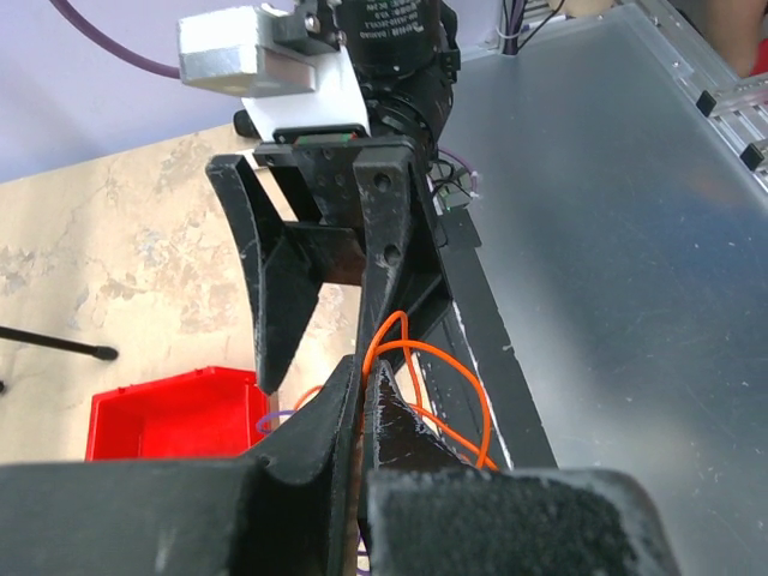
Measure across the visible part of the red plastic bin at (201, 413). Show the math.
Real size ≈ 18.6 cm
Edges: (91, 415), (269, 411)
Apparent size = √((269 − 91)² + (415 − 411)²) = 178 px
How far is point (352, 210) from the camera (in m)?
0.234
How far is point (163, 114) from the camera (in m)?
0.796
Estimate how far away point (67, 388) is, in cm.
60.3
